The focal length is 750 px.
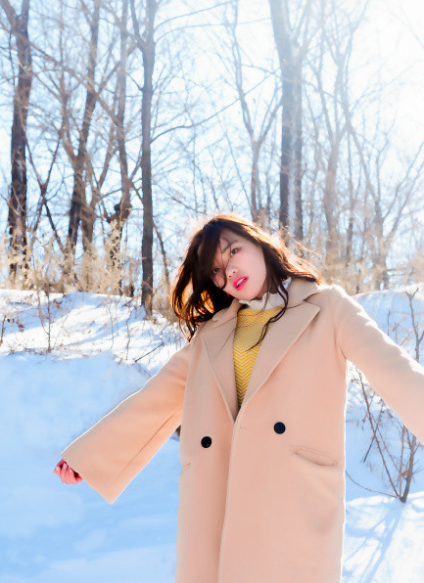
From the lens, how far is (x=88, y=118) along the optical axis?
33.7 ft

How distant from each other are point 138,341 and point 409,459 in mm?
2639

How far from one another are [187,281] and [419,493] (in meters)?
2.54

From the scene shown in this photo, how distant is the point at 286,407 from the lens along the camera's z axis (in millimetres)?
2111

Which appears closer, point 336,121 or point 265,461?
point 265,461

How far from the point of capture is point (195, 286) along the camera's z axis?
2.52 m

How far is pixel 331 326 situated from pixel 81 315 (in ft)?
15.1

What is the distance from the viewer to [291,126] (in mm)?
7799

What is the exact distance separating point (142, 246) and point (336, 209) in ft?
11.8

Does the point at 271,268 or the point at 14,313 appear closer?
the point at 271,268

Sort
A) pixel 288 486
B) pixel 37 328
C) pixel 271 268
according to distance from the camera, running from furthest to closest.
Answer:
pixel 37 328 → pixel 271 268 → pixel 288 486

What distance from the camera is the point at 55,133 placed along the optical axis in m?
11.1

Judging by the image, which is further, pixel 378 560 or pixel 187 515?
pixel 378 560

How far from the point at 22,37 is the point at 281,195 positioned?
3491 mm

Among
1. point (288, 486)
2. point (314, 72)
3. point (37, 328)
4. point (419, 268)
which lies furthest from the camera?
point (314, 72)

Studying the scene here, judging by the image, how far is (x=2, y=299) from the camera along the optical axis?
6757 mm

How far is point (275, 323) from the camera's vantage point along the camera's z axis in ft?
7.40

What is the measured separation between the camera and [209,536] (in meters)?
2.10

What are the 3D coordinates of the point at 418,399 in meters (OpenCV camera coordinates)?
(0.54, 0.28, 1.96)

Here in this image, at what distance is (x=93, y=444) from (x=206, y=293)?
0.62m

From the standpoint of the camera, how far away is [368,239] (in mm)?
10025

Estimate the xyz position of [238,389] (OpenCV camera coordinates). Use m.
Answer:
(0.08, 0.29, 2.24)

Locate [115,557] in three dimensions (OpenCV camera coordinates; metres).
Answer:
(-0.49, 1.35, 3.85)
